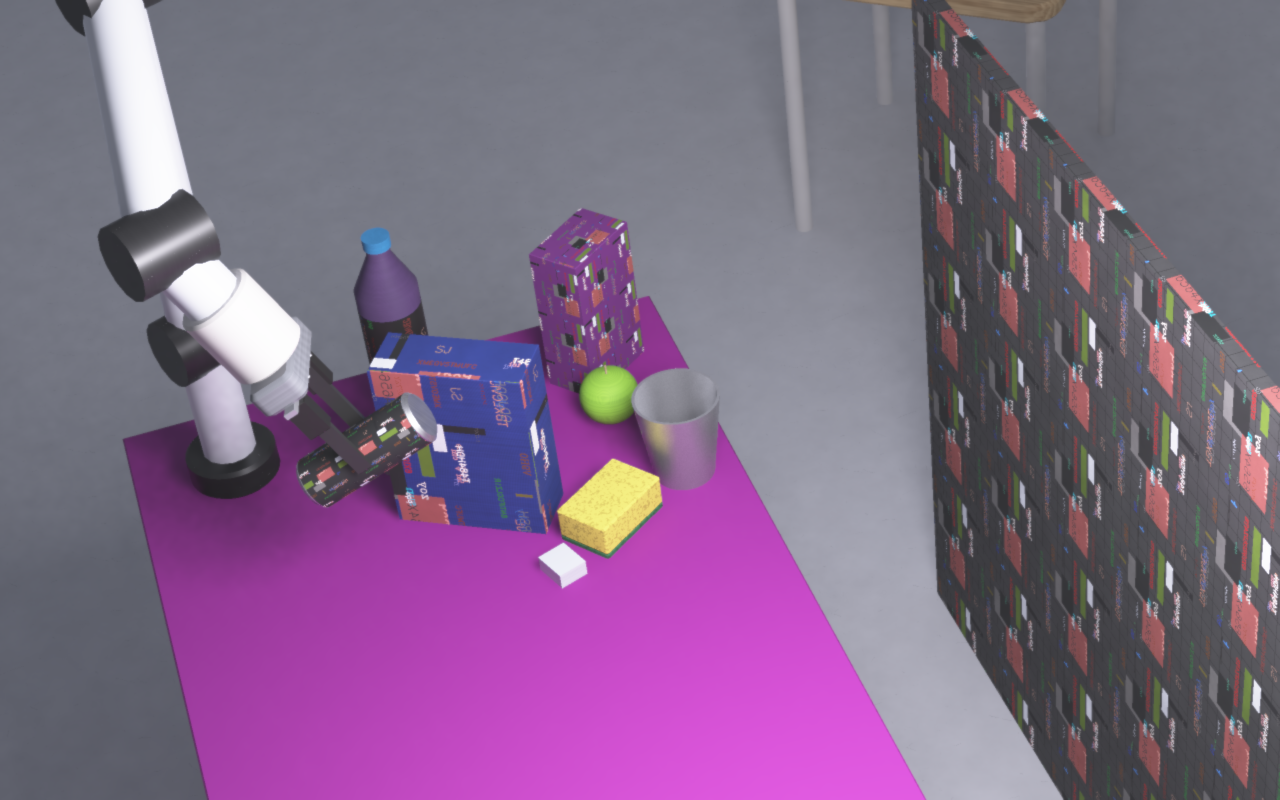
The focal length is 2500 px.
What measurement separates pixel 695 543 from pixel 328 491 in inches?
15.13

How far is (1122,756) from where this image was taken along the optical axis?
2.717 m

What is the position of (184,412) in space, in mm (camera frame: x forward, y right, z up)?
(3742, -682, -19)

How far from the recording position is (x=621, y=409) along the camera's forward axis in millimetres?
2623

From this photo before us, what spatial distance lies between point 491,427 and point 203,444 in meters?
0.351

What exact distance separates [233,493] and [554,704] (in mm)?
480

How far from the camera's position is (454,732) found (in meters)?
2.328

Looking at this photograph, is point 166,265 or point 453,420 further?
point 453,420

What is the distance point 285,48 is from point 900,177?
1225 mm

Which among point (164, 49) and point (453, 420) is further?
point (164, 49)

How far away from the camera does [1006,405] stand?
2.777 meters

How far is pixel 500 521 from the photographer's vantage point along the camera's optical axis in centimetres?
253.5

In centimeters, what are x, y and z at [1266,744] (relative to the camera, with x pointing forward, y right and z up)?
(230.5, 57.8, -31.8)

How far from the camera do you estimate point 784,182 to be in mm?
4047

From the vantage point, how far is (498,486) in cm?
250.4

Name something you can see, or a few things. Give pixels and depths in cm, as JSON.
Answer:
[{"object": "box", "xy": [477, 434], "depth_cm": 246.5}, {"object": "sponge", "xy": [610, 508], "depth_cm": 249.0}]

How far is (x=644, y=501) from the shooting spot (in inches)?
98.84

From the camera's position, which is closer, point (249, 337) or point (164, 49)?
point (249, 337)
